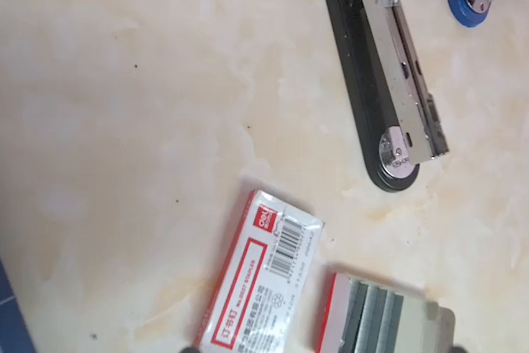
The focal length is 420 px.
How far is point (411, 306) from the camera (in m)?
0.232
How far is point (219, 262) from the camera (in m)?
0.192
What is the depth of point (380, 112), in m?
0.232
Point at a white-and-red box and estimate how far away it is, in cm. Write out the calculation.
Position in the image: (275, 243)
Endpoints: (223, 270), (299, 295)
Size in pixels = √((299 - 223)² + (295 - 270)²) = 80 px
Physical size ≈ 3.8 cm
Distance = focal length × physical size / size in pixels = 420 × 3.8 / 80 = 19.9 cm
